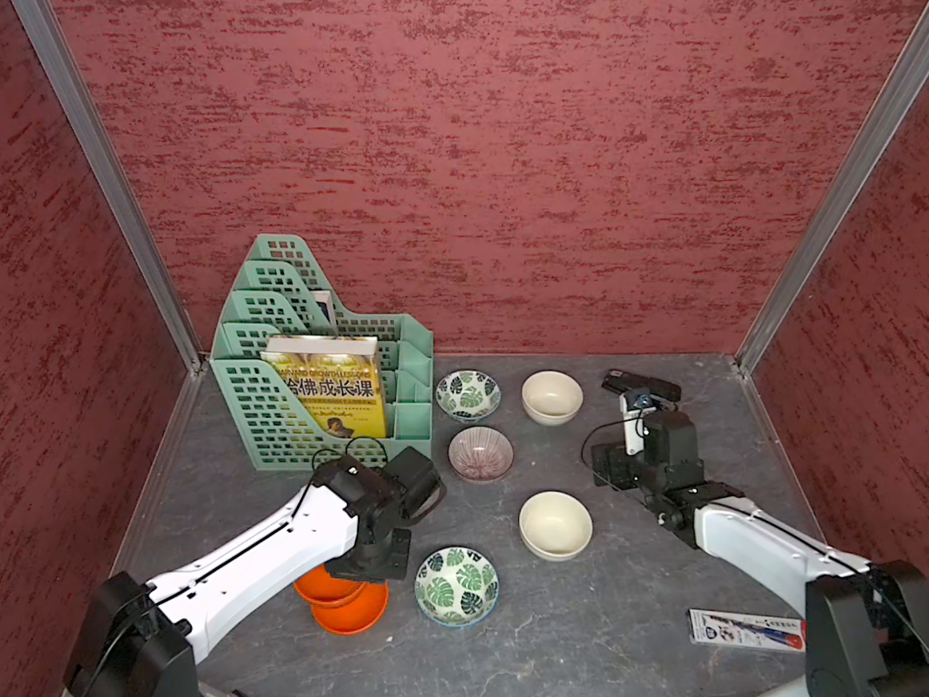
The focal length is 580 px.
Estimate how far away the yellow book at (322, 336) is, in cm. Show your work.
Real span ≈ 16.7 cm
Edge pixels: (267, 337), (376, 334)
Span in pixels = √((376 − 267)² + (337 − 334)²) = 109 px
Depth = focal length × real span ÷ span in pixels = 580 × 16.7 ÷ 109 = 88.9 cm
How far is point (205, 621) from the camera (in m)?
0.44
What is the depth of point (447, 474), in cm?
104.2
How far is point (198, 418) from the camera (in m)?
1.13
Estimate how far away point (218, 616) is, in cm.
44.9
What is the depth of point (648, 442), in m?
0.73
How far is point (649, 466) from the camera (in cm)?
74.2
